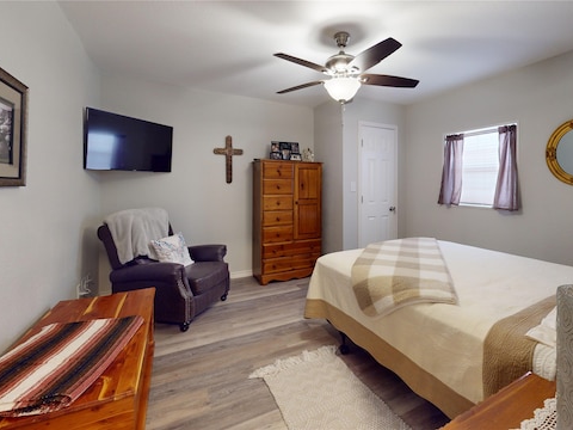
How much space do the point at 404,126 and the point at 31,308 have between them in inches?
183

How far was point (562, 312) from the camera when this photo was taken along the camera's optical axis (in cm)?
50

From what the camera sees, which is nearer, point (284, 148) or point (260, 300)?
point (260, 300)

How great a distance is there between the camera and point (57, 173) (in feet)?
7.24

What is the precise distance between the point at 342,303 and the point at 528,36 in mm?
2777

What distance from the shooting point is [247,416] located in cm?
163

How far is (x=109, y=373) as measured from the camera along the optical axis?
3.76 ft

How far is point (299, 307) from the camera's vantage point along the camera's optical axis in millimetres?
3076

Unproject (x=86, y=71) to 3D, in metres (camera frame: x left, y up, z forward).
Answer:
(1.87, 1.37, 2.92)

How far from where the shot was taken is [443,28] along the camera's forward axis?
7.14 feet

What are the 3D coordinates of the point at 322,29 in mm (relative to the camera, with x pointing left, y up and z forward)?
(-315, 1519, 2288)

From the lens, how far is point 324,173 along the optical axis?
4.38 metres

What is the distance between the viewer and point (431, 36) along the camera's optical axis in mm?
2305

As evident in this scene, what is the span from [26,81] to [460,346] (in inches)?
102

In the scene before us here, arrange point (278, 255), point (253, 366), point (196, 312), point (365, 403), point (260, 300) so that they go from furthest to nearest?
point (278, 255), point (260, 300), point (196, 312), point (253, 366), point (365, 403)

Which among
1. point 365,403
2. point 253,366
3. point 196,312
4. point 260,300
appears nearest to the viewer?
point 365,403

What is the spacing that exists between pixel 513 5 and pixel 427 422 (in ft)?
9.21

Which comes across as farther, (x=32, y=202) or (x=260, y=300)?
(x=260, y=300)

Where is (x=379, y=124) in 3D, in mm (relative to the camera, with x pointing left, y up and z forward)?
(-1424, 1360, 4123)

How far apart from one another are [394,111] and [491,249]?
7.95 ft

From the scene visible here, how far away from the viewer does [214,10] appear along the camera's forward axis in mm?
2142

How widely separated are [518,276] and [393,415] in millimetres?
1233

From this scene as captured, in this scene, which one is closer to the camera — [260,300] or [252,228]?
[260,300]
